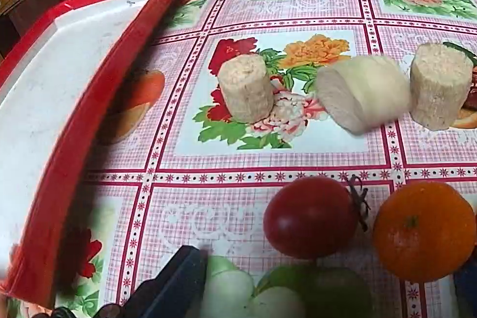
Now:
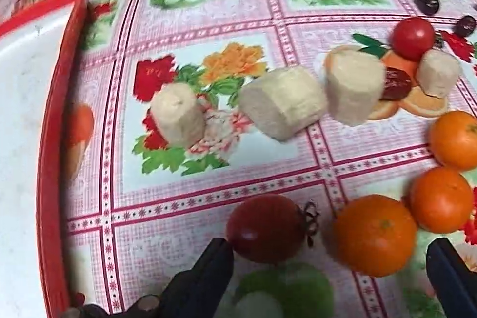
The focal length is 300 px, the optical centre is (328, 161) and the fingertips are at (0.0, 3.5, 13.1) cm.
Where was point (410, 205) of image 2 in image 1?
out of view
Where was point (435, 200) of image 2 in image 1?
out of view
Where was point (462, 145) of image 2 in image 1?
out of view
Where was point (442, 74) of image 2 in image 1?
out of view
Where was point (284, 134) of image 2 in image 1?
[356, 127]
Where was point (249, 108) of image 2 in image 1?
[323, 93]
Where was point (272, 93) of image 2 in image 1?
[348, 76]
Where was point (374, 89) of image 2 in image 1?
[459, 86]
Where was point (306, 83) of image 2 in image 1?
[387, 72]
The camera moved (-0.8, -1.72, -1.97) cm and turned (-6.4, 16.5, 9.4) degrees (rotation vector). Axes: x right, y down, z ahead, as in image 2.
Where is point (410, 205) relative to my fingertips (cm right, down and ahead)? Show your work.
Same point in image 1: out of view, so can't triangulate
Depth by eye ≈ 14.3 cm
Right of the camera ≈ 4.1 cm
Down from the camera ≈ 2.2 cm
Offset = (right, down, depth) − fingertips = (4.1, 2.2, 14.3) − (0.0, 3.5, 13.1) = (4.1, -1.3, 1.2) cm
Between the fingers? no
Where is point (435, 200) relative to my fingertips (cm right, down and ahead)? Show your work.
Same point in image 1: out of view, so can't triangulate
Depth by eye ≈ 13.2 cm
Right of the camera ≈ 5.0 cm
Down from the camera ≈ 1.8 cm
Offset = (right, down, depth) − fingertips = (5.0, 1.8, 13.2) − (0.0, 3.5, 13.1) = (5.0, -1.7, 0.1) cm
Between the fingers? maybe
